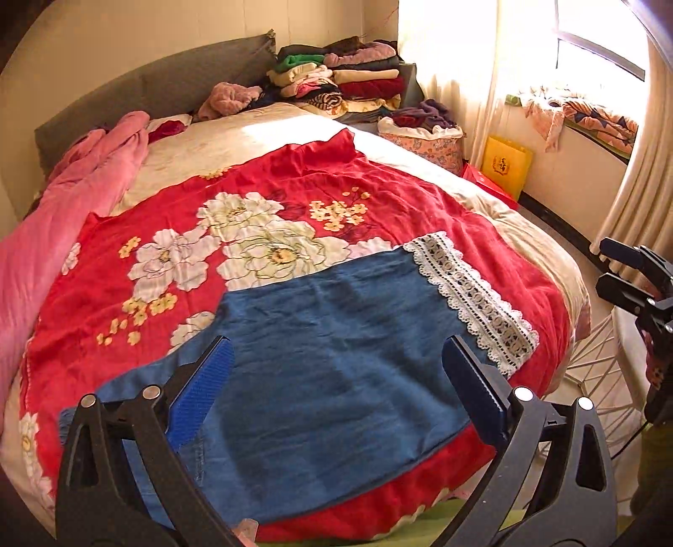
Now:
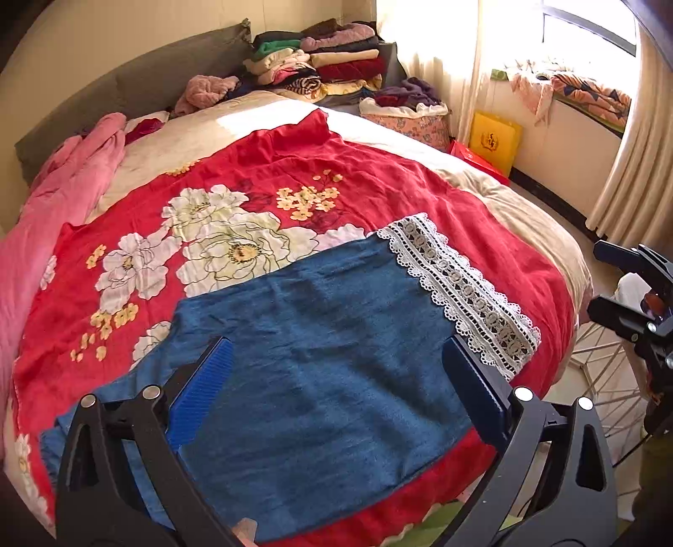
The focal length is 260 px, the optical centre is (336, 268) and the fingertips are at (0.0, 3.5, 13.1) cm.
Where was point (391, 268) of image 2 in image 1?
[414, 276]
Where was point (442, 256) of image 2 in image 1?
[457, 269]
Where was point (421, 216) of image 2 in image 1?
[441, 233]
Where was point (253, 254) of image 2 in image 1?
[291, 257]
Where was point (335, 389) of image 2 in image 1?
[368, 374]
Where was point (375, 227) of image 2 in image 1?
[401, 242]
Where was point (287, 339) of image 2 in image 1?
[326, 330]
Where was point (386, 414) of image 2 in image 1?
[409, 396]
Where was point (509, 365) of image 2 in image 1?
[511, 361]
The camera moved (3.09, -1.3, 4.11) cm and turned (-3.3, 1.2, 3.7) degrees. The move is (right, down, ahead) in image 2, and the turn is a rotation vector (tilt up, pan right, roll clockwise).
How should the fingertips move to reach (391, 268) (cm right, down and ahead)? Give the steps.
Same point in image 1: (414, 276)
Lens distortion: too large to triangulate
Depth by eye ≈ 25.8 cm
Right of the camera = (x - centre x) * depth / focal length = (391 - 336) * 25.8 / 260 = 5.5 cm
Down from the camera = (y - centre y) * depth / focal length = (268 - 268) * 25.8 / 260 = 0.0 cm
Offset = (right, down, depth) - fingertips = (5.5, 0.0, 25.8) - (0.0, 3.5, 13.1) = (5.5, -3.5, 12.7) cm
Between the fingers? no
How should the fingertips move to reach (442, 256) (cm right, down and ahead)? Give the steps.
Same point in image 1: (457, 269)
Lens distortion: small
Corrected for the turn = (457, 269) rotated by (3.3, -1.2, -3.7) degrees = (450, 246)
Disparity in y = 246 - 256 = -10 px
Pixels from centre = 246 - 268 = -22 px
Depth = (focal length * move down - pixels from centre * move ahead) / disparity = (260 * (-1.3) - (-22) * 4.11) / (-10) = (-338 - (-90.42)) / (-10) = -247.58 / (-10) = 24.8 cm
Right of the camera ≈ 10.8 cm
Down from the camera ≈ -1.2 cm
Offset = (right, down, depth) - fingertips = (10.8, -1.2, 24.8) - (0.0, 3.5, 13.1) = (10.8, -4.7, 11.7) cm
Between the fingers? no
